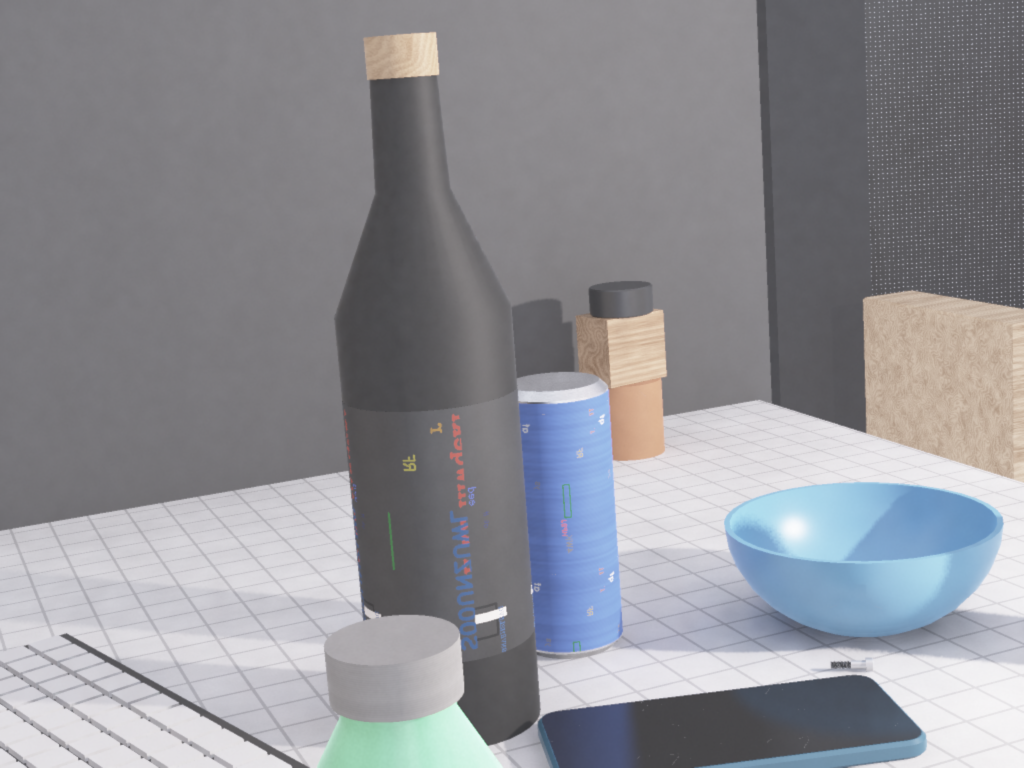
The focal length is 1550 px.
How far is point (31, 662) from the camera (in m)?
0.757
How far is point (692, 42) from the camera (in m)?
1.203
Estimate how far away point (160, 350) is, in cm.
107.8
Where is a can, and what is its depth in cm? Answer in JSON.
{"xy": [570, 513], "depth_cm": 73.7}
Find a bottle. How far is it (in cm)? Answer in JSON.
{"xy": [435, 405], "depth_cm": 63.3}
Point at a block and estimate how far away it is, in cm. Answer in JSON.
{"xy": [622, 348], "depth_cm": 110.5}
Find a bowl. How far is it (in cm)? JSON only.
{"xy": [864, 536], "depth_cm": 83.3}
